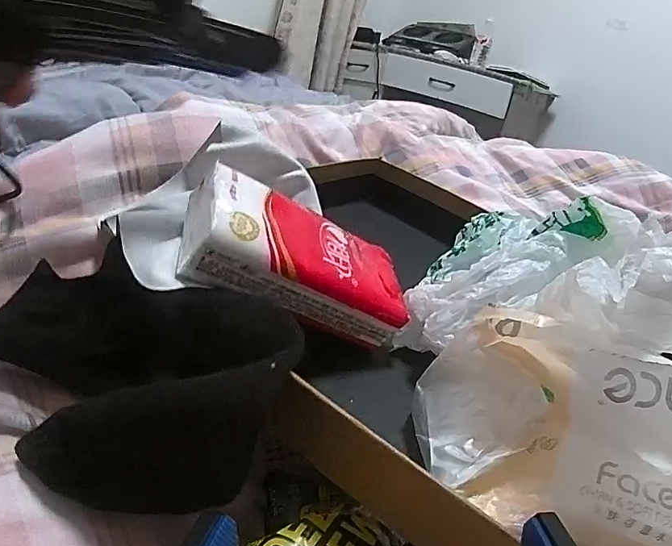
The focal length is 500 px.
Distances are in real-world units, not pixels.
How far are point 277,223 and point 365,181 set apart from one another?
7.04 inches

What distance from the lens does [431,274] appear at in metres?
0.230

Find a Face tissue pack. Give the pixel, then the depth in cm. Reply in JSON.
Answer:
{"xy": [645, 474], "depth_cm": 13.3}

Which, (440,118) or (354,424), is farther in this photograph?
(440,118)

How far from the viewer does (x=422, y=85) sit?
1.858 m

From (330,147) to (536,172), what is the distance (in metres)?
0.251

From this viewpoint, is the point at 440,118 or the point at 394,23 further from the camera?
the point at 394,23

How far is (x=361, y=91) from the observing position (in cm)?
203.2

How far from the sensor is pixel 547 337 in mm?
154

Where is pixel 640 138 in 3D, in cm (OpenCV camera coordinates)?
(118.3, -61.9, 169.6)

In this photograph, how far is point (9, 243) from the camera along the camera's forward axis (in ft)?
0.709

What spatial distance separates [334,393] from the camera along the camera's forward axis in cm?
18.3

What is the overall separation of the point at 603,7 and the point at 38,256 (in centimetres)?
219.1

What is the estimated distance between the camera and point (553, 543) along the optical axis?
8.2 cm

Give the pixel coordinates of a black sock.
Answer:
(153, 377)

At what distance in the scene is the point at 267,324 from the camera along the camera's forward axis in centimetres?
15.7

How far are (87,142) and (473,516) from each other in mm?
268

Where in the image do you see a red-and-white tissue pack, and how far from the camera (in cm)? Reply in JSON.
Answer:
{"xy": [290, 248], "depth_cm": 17.9}

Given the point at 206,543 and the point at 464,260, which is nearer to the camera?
the point at 206,543

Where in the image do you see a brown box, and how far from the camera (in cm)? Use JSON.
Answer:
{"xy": [379, 442], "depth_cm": 13.1}

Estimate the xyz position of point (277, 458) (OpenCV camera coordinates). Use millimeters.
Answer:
(-21, 65, 166)
